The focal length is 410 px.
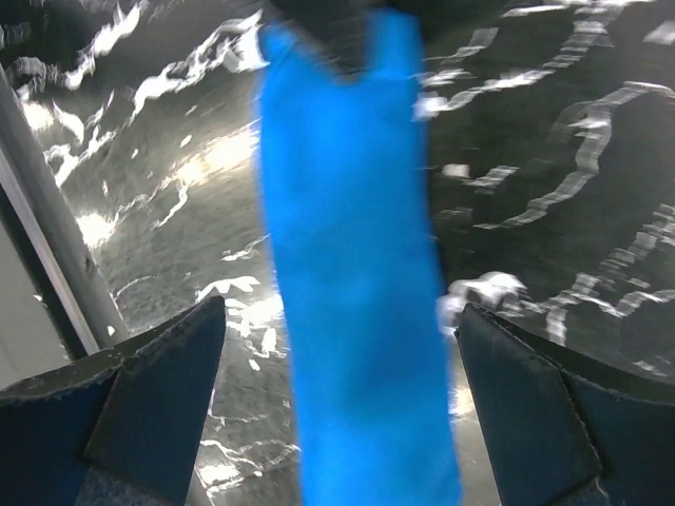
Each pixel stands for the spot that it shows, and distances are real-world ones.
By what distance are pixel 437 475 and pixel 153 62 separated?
24.6 centimetres

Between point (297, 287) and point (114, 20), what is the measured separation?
0.160 m

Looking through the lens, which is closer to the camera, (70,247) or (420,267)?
(420,267)

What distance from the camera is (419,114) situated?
0.598 feet

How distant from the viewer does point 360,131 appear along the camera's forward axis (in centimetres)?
17.7

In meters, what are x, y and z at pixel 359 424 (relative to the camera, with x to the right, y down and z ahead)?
(0.008, 0.079, 0.195)

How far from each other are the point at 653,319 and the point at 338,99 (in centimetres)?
16.8

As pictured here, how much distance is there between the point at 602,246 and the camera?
178mm

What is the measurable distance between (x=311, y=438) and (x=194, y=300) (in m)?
0.093

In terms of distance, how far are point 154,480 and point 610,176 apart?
7.72 inches

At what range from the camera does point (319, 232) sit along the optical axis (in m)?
0.189

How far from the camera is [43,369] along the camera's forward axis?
0.795 ft

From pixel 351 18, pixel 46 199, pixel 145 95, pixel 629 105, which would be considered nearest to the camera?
pixel 351 18

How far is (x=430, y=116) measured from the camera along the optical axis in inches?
7.19

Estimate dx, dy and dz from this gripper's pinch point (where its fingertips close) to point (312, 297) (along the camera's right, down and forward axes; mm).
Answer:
(-12, -1, 45)

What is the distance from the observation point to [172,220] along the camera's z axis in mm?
214

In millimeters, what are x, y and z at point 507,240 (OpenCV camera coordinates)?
(75, -7, 185)

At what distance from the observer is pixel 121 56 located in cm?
20.4

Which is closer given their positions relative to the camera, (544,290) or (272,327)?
(544,290)

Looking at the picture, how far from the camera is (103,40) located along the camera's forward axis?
204mm

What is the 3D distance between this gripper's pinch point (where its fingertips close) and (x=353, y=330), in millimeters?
45

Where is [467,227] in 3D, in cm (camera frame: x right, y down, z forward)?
(5.7, -1.4, 18.7)

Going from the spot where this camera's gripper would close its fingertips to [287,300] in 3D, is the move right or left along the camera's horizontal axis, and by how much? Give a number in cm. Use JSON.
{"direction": "left", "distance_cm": 2.4}

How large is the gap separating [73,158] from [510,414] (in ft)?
0.779

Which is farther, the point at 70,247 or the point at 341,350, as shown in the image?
the point at 70,247

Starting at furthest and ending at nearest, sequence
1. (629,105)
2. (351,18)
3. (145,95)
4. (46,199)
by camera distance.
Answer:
(46,199)
(145,95)
(629,105)
(351,18)

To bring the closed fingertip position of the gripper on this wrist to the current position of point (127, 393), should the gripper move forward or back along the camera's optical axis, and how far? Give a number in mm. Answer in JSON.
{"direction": "back", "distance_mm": 65}
